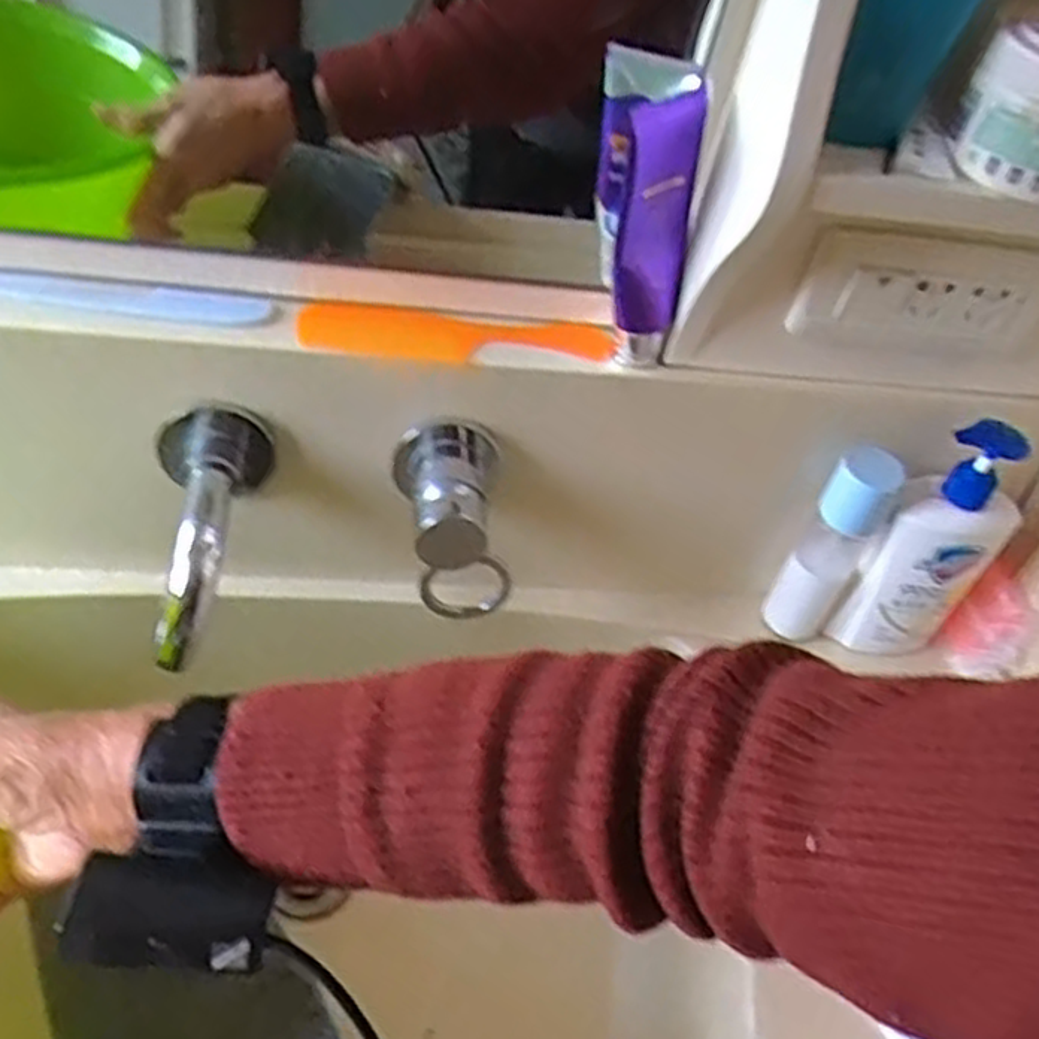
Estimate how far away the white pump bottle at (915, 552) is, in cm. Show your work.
Opposite edges: (1020, 431), (850, 650)
Real span ≈ 19.2 cm
Span in pixels = √((1020 − 850)² + (650 − 431)²) = 277 px
Focal length ≈ 990 px
Distance = focal length × real span / span in pixels = 990 × 19.2 / 277 = 68.6 cm
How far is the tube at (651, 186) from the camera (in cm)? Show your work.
Opposite edges: (659, 54), (639, 367)
Real span ≈ 18.3 cm
Span in pixels = √((659 − 639)² + (367 − 54)²) = 314 px
Distance = focal length × real span / span in pixels = 990 × 18.3 / 314 = 57.7 cm
